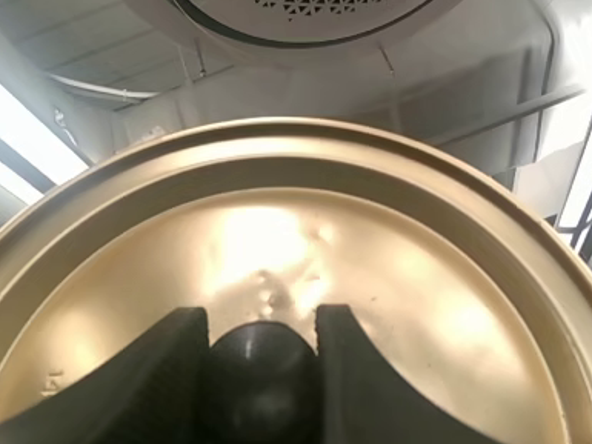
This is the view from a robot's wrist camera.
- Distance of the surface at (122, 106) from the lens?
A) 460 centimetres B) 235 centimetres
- B)
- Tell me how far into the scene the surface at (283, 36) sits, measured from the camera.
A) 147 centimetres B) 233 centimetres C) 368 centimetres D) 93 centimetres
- A)
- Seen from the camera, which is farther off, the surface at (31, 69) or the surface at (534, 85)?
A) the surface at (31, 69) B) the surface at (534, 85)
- B)
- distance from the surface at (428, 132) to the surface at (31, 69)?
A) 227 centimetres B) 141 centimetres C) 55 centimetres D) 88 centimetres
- B)
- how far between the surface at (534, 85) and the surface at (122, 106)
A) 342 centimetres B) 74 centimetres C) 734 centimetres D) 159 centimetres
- D)
